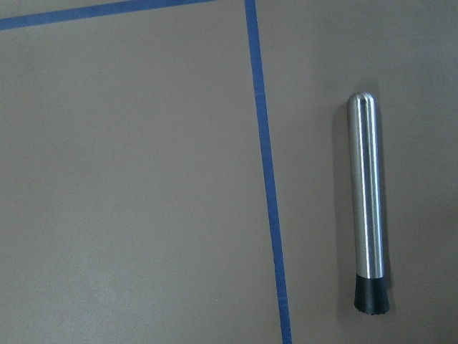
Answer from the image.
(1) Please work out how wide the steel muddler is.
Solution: 27 millimetres wide.
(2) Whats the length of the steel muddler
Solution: around 210 millimetres
